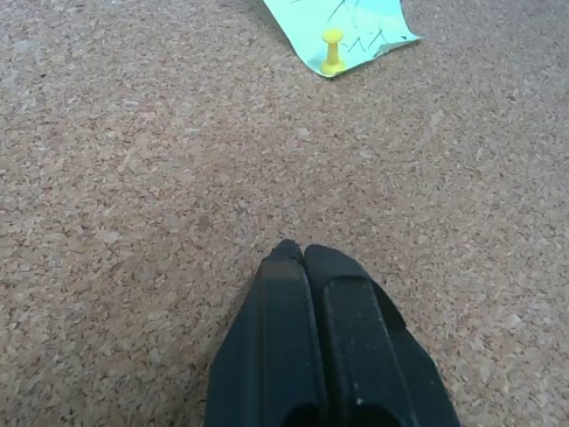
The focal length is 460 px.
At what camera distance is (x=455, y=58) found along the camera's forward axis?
0.562 feet

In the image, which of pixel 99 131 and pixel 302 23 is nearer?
pixel 99 131

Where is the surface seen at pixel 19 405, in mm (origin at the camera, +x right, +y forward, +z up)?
(-48, 80, -35)

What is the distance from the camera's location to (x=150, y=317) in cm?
9.3

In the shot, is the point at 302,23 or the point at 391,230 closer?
the point at 391,230

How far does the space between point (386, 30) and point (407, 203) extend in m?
0.078

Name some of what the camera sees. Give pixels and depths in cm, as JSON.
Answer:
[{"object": "yellow pushpin", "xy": [332, 48], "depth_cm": 14.7}]

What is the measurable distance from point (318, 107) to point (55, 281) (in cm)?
8.8

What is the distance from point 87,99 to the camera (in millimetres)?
126

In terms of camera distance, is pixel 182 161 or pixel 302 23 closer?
pixel 182 161

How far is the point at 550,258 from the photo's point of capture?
0.123 metres

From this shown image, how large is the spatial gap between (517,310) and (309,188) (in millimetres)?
59

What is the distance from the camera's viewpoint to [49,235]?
100 millimetres

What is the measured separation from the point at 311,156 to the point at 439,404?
0.264 ft

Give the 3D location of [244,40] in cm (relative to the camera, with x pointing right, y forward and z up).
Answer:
(-1.3, 15.4, 5.8)

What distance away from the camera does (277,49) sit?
15.5 cm

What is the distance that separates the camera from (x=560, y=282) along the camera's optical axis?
0.119 m

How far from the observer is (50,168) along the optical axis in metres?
0.110
